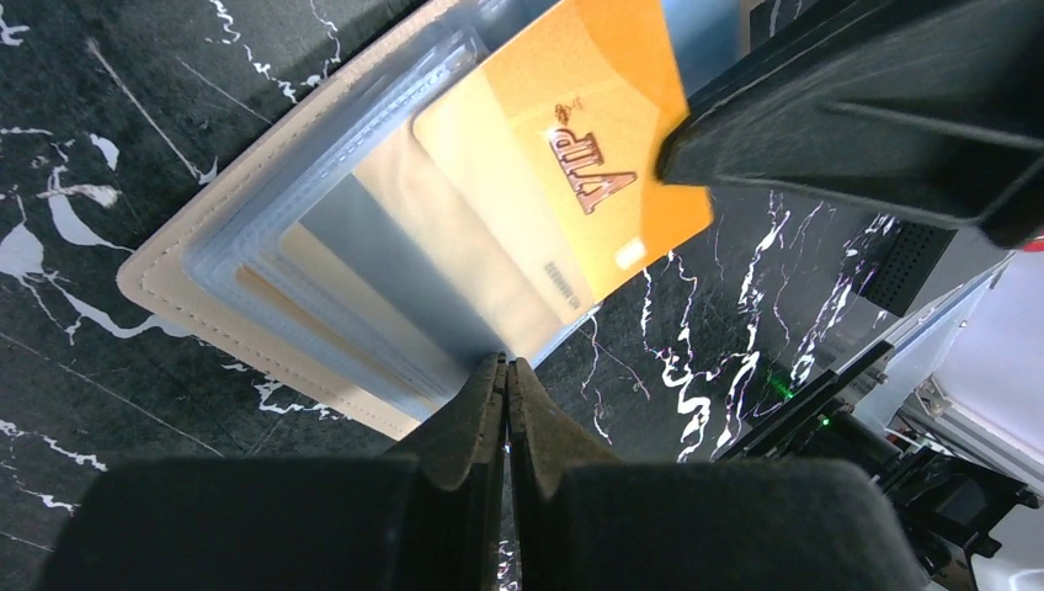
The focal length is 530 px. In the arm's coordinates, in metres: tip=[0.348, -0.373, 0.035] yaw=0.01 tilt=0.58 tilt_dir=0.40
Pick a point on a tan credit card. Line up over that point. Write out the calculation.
Tan credit card: at (542, 134)
Where the gripper would land: (468, 321)
Offset right in the image: about 0.010 m
Offset up in the image: about 0.063 m
Image right, in the arm's axes = (cos(yaw), sin(yaw)) = (cos(0.01), sin(0.01)) = (1.000, 0.010)
Image up, in the arm's axes = (-sin(yaw), cos(yaw)) = (-0.010, 1.000)
Move = offset right * image right + offset up * image up = 0.010 * (1.000, 0.010) + 0.063 * (-0.010, 1.000) = (0.009, 0.063) m
New position = tip + move = (0.348, -0.373) + (0.009, 0.063) = (0.357, -0.310) m
Distance to move = sqrt(0.009^2 + 0.063^2) = 0.064 m
Already lined up (within 0.02 m)? 0.064 >= 0.02, so no
